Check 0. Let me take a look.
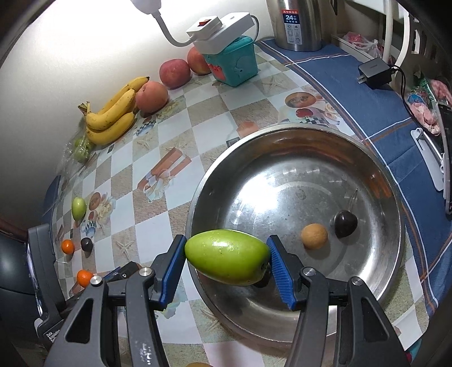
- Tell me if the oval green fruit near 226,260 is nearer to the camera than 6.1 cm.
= Nope.
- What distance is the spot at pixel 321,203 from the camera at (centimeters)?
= 17.4
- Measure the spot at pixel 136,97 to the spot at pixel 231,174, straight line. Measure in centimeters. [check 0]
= 29.2
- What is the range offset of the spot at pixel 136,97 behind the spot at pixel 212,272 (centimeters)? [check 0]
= 19.8
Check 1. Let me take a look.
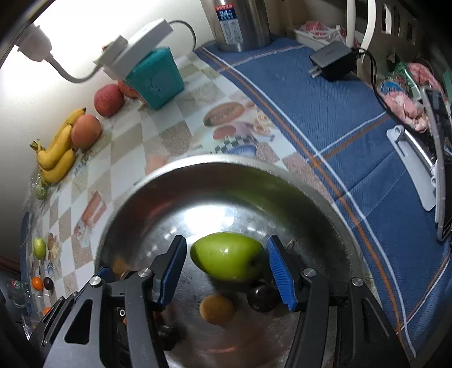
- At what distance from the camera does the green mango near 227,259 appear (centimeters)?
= 10.3
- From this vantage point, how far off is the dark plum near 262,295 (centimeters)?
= 10.7
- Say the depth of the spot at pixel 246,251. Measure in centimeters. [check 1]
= 10.4
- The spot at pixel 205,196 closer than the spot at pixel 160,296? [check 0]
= Nope.
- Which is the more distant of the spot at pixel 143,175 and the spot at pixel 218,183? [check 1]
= spot at pixel 143,175
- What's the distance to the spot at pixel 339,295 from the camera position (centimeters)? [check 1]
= 6.1
